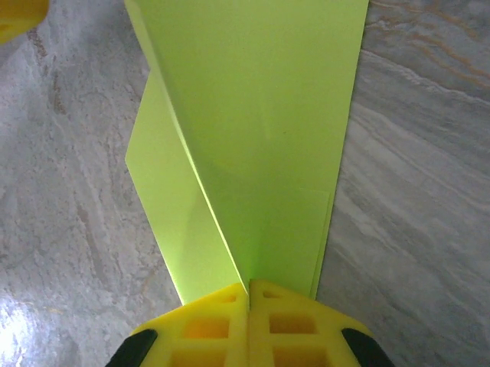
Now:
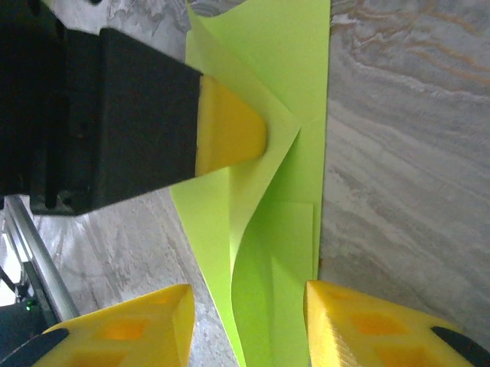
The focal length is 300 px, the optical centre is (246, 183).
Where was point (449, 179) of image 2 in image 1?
[434, 174]
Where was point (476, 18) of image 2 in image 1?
[478, 26]
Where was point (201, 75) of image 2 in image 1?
moved
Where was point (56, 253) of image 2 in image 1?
out of view
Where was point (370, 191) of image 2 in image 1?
[348, 177]
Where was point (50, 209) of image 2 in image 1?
moved
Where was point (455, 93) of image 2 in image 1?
[450, 91]
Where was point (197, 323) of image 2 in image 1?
[96, 316]
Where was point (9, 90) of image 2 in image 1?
out of view
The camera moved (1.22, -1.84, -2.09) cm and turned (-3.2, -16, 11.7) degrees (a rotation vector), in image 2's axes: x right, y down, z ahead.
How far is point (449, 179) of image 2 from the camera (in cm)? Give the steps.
Match in image 1: (434, 174)
Lens distortion: small
Corrected for the turn = (434, 174) rotated by (3.2, 16, -11.7) degrees = (572, 94)
Disparity in x = 572 - 449 = 123 px
Pixels from centre = 572 - 246 = 326 px
Depth = (focal length * move right - pixels from centre * move ahead) / disparity = (300 * 1.22 - 326 * (-2.09)) / 123 = (366 - (-681.34)) / 123 = 1047.34 / 123 = 8.5 cm
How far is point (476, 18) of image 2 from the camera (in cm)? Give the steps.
Match in image 1: (478, 26)
Lens distortion: small
Corrected for the turn = (478, 26) rotated by (3.2, 16, -11.7) degrees = (610, -122)
Disparity in y = -122 - 18 = -140 px
Pixels from centre = -122 - 183 = -305 px
Depth = (focal length * move down - pixels from centre * move ahead) / disparity = (300 * (-1.84) - (-305) * (-2.09)) / (-140) = (-552 - 637.45) / (-140) = -1189.45 / (-140) = 8.5 cm
